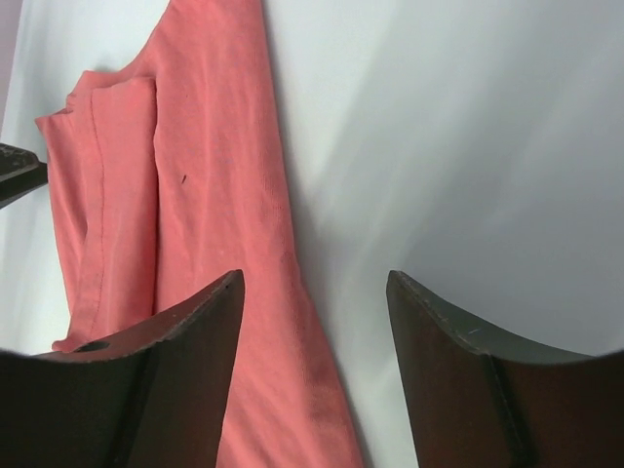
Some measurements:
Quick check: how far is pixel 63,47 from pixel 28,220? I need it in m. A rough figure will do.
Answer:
0.19m
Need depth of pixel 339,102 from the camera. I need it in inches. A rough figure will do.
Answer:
7in
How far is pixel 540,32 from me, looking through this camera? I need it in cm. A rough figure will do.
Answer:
13cm
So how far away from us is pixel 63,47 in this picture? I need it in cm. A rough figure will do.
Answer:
36cm
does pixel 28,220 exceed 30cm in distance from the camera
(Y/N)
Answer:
Y
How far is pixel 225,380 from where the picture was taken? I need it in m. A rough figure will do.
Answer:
0.12m
